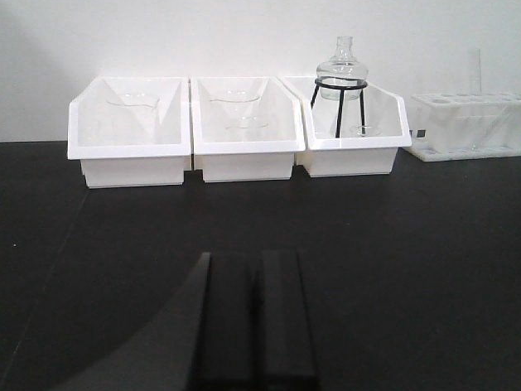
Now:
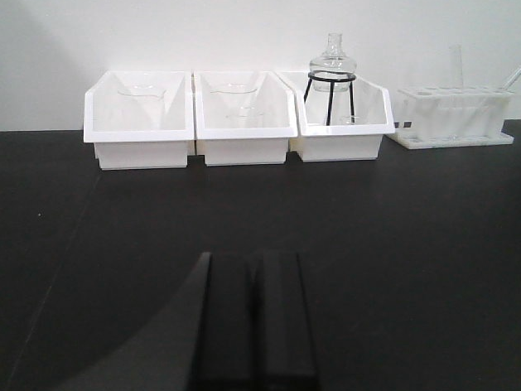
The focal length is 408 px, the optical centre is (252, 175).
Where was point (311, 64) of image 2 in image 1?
[319, 69]
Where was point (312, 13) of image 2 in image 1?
[318, 14]
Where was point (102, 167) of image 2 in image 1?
[89, 185]
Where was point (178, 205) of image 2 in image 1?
[172, 231]
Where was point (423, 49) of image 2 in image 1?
[437, 52]
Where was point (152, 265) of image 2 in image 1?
[141, 310]
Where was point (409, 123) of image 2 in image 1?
[423, 132]
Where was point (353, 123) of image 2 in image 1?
[364, 134]
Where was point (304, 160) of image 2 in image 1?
[311, 175]
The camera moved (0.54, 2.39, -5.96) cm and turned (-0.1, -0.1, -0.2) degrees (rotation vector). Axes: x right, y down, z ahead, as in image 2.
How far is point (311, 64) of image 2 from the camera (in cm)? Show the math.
Same point in image 1: (319, 69)
Lens distortion: small
Without the rotation = (319, 69) rotated by (0.1, 0.1, 0.2) degrees = (320, 68)
Shift in x = 320 - 311 = 9 px, too small to triangulate
Estimated depth ≈ 69.9 cm
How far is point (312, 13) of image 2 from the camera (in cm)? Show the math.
Same point in image 1: (318, 14)
Lens distortion: small
Without the rotation = (318, 14) rotated by (0.1, 0.1, 0.2) degrees = (319, 13)
Shift in x = 319 - 312 = 7 px, too small to triangulate
Estimated depth ≈ 78.4 cm
